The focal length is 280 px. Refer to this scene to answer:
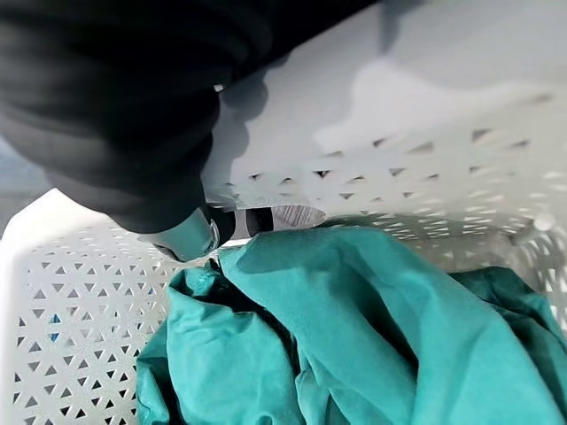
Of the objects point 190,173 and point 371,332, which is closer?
point 190,173

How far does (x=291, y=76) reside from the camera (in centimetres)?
5.9

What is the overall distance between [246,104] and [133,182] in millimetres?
32

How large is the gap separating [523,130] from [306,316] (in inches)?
3.79

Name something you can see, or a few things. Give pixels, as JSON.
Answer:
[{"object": "teal cloth", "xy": [355, 336]}]

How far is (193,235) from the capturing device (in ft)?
0.30

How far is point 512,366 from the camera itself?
0.352ft

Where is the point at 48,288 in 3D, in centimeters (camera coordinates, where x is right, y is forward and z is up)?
(-13.8, 17.4, -3.9)

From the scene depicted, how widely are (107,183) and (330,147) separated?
53 millimetres

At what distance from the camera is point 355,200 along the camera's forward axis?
0.11 metres

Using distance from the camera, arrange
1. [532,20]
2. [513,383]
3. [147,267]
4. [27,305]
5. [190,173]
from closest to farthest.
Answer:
1. [532,20]
2. [190,173]
3. [513,383]
4. [27,305]
5. [147,267]

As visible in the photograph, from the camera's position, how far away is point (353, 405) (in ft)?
0.41

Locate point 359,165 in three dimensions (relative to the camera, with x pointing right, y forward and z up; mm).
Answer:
(26, 81, 17)

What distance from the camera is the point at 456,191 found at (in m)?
0.10

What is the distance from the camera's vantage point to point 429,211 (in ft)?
0.40

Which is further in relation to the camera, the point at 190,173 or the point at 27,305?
the point at 27,305

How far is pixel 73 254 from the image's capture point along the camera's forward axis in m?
0.18

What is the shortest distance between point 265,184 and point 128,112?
0.05 meters
